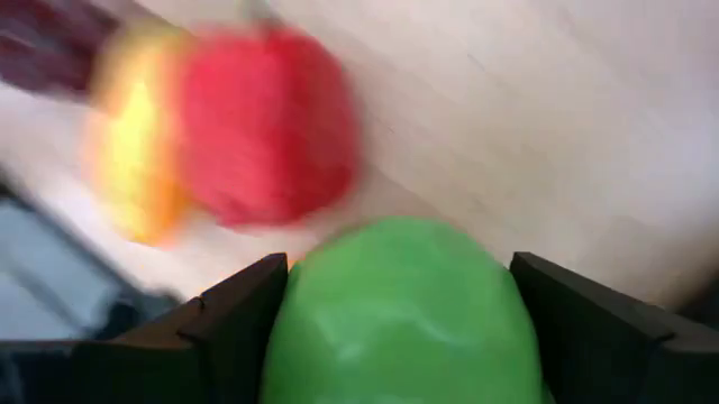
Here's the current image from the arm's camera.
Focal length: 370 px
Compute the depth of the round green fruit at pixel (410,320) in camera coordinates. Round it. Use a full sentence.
The round green fruit at pixel (410,320) lies at roughly 7 centimeters from the camera.
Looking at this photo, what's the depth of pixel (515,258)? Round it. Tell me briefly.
The camera is separated from pixel (515,258) by 10 centimeters.
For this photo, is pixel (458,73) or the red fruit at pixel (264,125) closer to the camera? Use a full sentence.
Comparing how far pixel (458,73) and the red fruit at pixel (264,125) are from the camera, the nearer is the red fruit at pixel (264,125).
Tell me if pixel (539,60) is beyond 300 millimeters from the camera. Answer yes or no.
No.
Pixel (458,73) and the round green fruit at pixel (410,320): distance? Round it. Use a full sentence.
Between pixel (458,73) and the round green fruit at pixel (410,320), the distance is 14 centimeters.
